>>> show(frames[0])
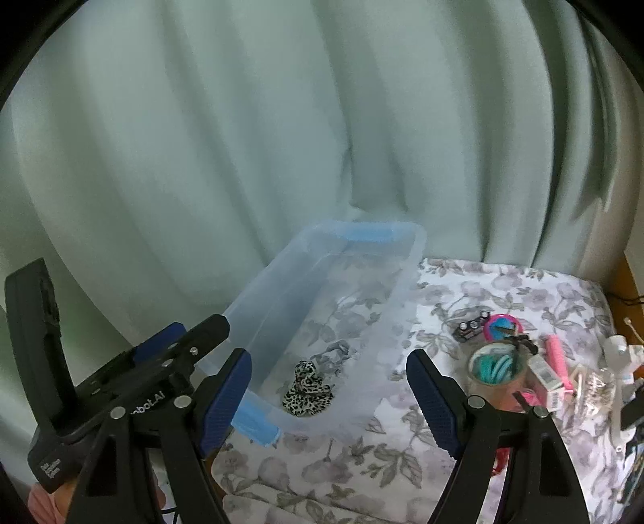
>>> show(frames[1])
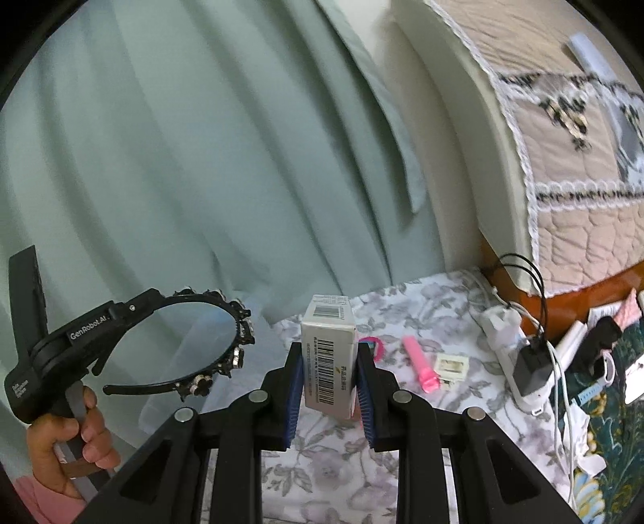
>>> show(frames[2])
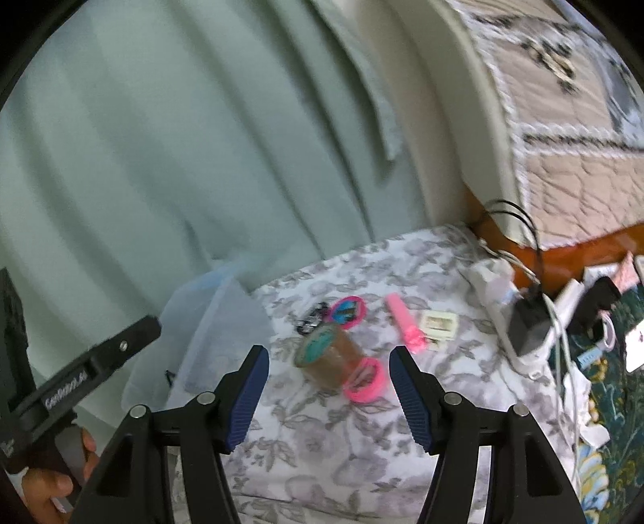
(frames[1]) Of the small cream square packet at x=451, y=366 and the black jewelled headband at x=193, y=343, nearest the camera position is the small cream square packet.
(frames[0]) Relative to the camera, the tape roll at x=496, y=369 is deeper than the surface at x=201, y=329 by 9.9 centimetres.
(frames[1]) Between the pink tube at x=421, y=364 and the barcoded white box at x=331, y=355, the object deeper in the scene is the pink tube.
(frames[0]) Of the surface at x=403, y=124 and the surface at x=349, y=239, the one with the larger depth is the surface at x=349, y=239.
